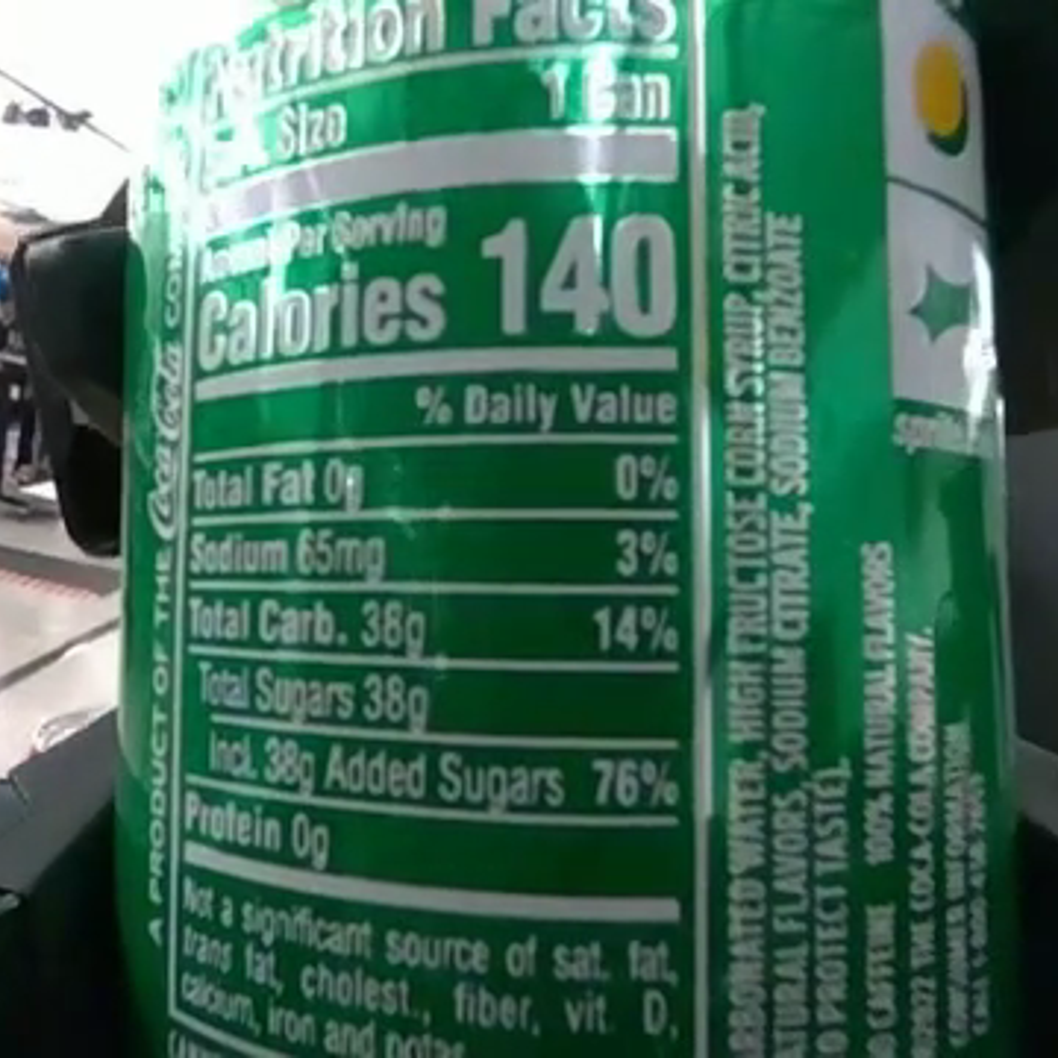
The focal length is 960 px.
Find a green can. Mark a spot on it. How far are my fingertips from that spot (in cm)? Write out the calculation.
Where the fingertips would meet: at (511, 703), depth ≈ 11.0 cm
Green can: at (565, 803), depth ≈ 5.6 cm
Ahead = object depth - fingertip depth = 5.6 - 11.0 = -5.4 cm
Right of the fingertips ≈ -0.2 cm
Down from the fingertips ≈ -0.3 cm
Total distance = √(ahead² + right² + down²) = √((-5.4)² + (-0.2)² + (-0.3)²) = 5.4 cm
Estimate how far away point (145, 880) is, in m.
0.06
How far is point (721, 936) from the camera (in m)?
0.06
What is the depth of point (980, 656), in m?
0.06
